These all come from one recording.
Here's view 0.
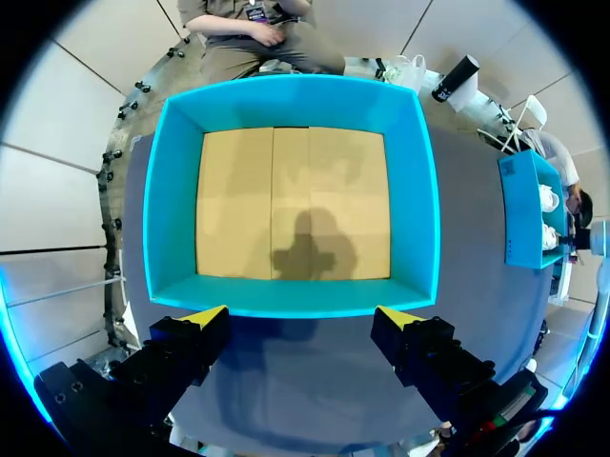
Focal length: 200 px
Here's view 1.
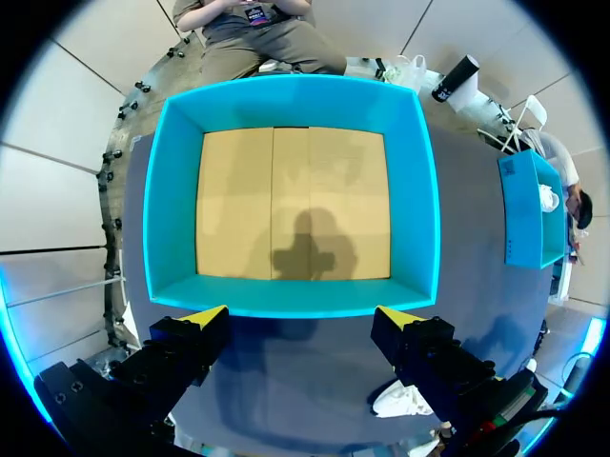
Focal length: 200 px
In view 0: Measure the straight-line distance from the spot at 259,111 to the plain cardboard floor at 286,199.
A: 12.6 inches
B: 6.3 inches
B: 6.3 inches
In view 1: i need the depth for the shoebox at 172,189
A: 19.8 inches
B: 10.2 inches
B: 10.2 inches
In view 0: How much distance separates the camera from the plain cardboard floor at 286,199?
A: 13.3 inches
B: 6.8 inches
A: 13.3 inches
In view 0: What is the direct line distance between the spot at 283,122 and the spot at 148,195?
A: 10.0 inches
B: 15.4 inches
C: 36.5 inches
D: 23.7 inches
A: 10.0 inches
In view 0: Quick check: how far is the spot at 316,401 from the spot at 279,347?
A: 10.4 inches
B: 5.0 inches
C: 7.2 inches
C: 7.2 inches
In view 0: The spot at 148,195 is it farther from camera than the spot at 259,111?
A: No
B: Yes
A: No
